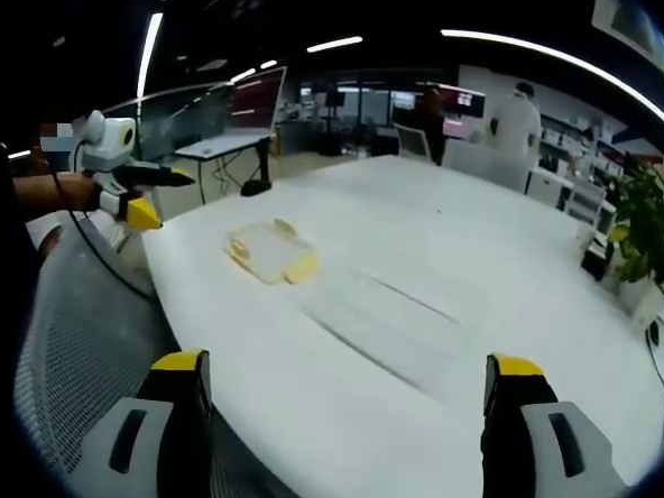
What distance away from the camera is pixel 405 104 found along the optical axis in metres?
3.800

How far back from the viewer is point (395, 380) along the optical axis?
20.0 cm

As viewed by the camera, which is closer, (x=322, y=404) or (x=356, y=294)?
(x=322, y=404)

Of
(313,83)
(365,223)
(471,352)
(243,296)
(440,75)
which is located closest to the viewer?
(471,352)

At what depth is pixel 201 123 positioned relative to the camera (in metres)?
4.279

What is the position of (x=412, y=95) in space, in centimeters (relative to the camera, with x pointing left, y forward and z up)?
(-149.5, 367.4, 294.8)

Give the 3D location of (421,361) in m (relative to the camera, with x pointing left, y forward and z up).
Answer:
(-0.092, 0.216, -0.119)

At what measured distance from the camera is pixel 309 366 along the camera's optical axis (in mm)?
218

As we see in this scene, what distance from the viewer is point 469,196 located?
0.662 m

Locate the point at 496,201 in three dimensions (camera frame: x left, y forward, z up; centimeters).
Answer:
(-55.2, 65.2, 16.4)

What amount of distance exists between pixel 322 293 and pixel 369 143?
4718 millimetres

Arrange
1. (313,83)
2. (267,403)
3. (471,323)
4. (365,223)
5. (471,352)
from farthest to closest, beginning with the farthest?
(313,83) → (365,223) → (471,323) → (471,352) → (267,403)

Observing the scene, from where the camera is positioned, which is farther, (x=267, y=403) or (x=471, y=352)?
(x=471, y=352)

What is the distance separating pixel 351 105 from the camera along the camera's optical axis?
4.233 metres

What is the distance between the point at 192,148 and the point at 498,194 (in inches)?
44.78

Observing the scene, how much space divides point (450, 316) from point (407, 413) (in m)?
0.141

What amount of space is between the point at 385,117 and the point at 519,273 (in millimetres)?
4632

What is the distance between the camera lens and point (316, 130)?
186.00 inches

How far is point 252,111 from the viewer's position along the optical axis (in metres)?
0.717

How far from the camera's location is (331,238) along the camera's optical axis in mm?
428

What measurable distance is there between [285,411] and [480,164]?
3.922 ft

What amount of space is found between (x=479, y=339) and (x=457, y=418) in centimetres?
11.0

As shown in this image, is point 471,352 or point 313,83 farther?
point 313,83
